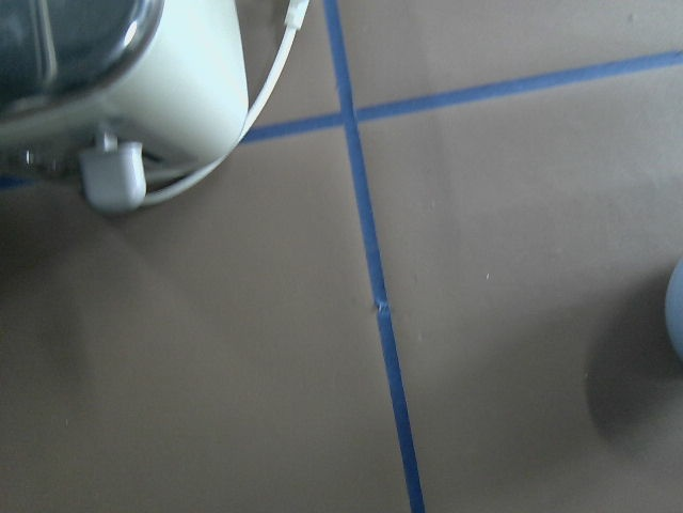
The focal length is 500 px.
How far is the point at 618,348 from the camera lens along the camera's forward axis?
0.350 m

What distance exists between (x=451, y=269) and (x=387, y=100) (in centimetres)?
12.7

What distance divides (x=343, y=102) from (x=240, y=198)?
0.099 metres

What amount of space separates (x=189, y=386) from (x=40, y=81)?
0.780 ft

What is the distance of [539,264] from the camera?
1.148 feet

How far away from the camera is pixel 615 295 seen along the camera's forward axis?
350 millimetres

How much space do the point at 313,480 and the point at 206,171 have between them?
0.758 feet

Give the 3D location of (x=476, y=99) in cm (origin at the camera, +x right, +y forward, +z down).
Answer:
(9.4, 34.8, -11.2)

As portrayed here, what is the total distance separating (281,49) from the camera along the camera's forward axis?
13.47 inches

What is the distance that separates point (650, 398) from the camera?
35.1 cm

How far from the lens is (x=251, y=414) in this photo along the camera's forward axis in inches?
13.96

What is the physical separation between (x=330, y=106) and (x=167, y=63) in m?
0.169

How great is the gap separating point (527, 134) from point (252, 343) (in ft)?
0.800

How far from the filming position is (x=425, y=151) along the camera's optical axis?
0.349m

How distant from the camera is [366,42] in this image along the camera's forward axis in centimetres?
34.7

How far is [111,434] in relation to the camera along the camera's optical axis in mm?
356

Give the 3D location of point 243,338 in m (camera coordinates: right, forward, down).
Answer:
(-0.070, 0.354, 0.056)

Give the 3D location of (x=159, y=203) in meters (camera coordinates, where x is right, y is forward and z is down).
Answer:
(-0.129, 0.352, -0.040)
